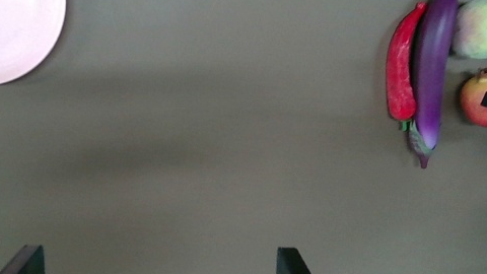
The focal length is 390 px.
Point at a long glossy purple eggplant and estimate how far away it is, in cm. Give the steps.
Position in the image: (434, 36)
Endpoints: (412, 75), (444, 80)
Apparent size = √((444 − 412)² + (80 − 75)²) = 32 px
Actual size ≈ 4.2 cm
Depth = focal length × actual size ÷ apparent size = 390 × 4.2 ÷ 32 = 51.2 cm
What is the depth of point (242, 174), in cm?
54.1
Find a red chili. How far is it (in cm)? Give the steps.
Position in the image: (401, 101)
Endpoints: (397, 119), (408, 13)
Apparent size = √((408 − 397)² + (119 − 13)²) = 107 px
Actual size ≈ 14.3 cm
Depth = focal length × actual size ÷ apparent size = 390 × 14.3 ÷ 107 = 52.1 cm
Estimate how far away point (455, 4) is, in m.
0.498
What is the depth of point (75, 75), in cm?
47.2
